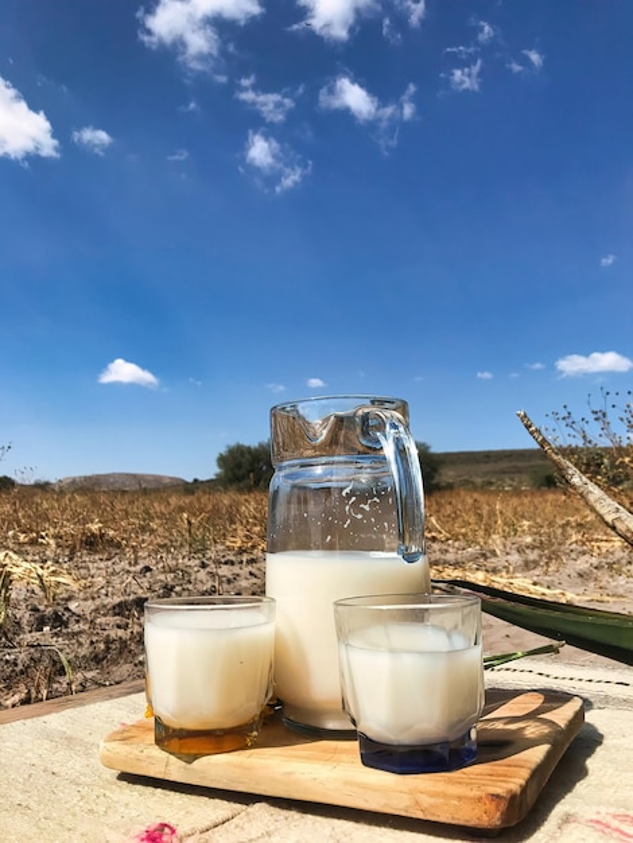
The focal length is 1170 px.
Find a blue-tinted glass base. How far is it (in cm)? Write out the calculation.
Pixel: (419, 754)
Opposite edges: (361, 757), (476, 753)
Span in pixels = sqrt((476 - 361)^2 + (757 - 753)^2) = 115 px
Physical span ≈ 6.7 cm
Depth = focal length * physical span / span in pixels = 1170 * 6.7 / 115 = 68.2 cm
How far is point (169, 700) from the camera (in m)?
0.732
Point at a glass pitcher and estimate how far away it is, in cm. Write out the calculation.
Pixel: (336, 536)
Opposite edges: (306, 727), (360, 396)
Span in pixels = sqrt((360 - 306)^2 + (727 - 396)^2) = 335 px
Physical span ≈ 22.4 cm
Depth = focal length * physical span / span in pixels = 1170 * 22.4 / 335 = 78.2 cm
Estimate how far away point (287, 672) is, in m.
0.774
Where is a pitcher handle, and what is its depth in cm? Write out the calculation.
Pixel: (402, 478)
Opposite edges: (385, 410), (420, 558)
Span in pixels = sqrt((420 - 385)^2 + (558 - 410)^2) = 152 px
Physical span ≈ 9.7 cm
Depth = focal length * physical span / span in pixels = 1170 * 9.7 / 152 = 74.7 cm
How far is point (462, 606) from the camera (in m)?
0.697
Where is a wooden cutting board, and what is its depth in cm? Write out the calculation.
Pixel: (350, 784)
Opposite edges: (104, 764), (560, 756)
Span in pixels = sqrt((560 - 104)^2 + (764 - 756)^2) = 456 px
Physical span ≈ 27.2 cm
Depth = focal length * physical span / span in pixels = 1170 * 27.2 / 456 = 69.8 cm
